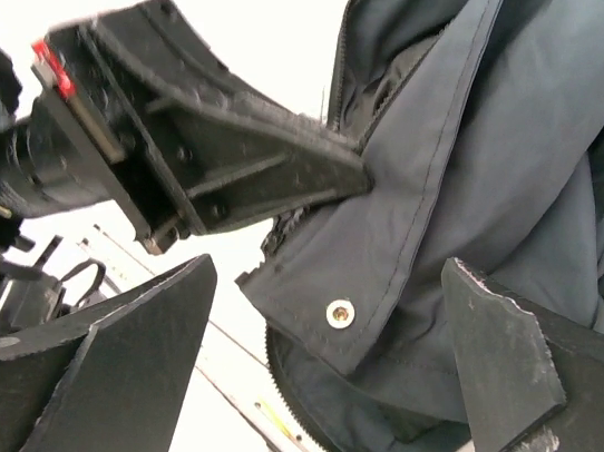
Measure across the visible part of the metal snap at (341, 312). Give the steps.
Physical size ~ 1.1 cm
Opposite edges: (341, 300), (341, 328)
Apparent size = 328 - 300 = 28 px
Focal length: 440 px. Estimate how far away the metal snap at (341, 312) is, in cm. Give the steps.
Depth = focal length * physical size / apparent size = 440 * 1.1 / 28 = 17.3 cm
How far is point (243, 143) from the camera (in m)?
0.184
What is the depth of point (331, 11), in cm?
59.2
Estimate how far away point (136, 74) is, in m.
0.162
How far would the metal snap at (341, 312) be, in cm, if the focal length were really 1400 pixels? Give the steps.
Depth = focal length * physical size / apparent size = 1400 * 1.1 / 28 = 55.0 cm
